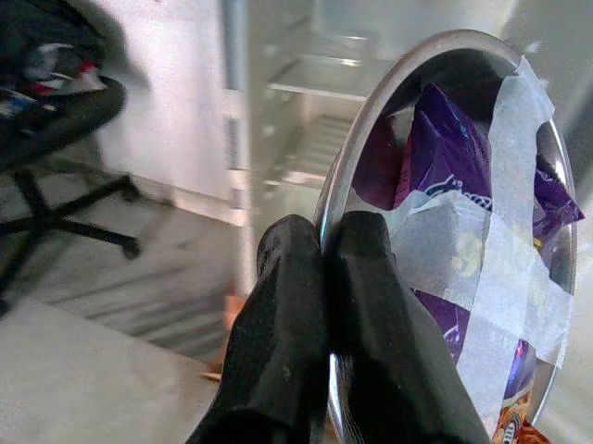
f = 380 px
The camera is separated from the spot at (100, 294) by 39.4 in.
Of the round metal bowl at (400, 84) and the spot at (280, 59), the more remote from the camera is the spot at (280, 59).
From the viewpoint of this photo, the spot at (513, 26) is 24.8 in away.
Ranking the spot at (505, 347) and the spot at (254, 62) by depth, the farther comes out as the spot at (254, 62).
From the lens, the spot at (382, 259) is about 2.9 in away.
